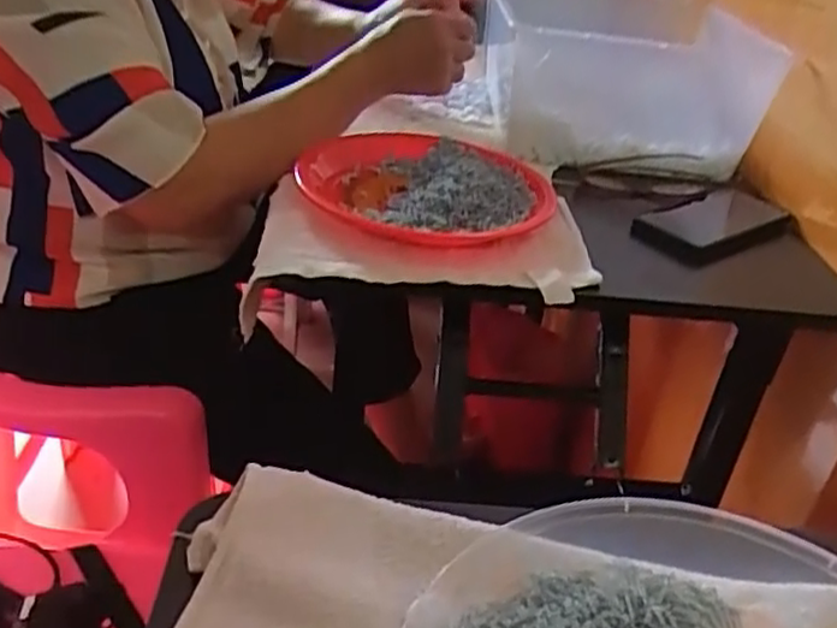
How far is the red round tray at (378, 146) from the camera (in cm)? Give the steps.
Endpoints: (294, 164), (553, 215)
True size ≈ 24.4 cm
Size in pixels = √((553 − 294)² + (215 − 164)²) = 264 px
Focal length ≈ 810 px
Depth = focal length × true size ÷ size in pixels = 810 × 24.4 ÷ 264 = 74.9 cm
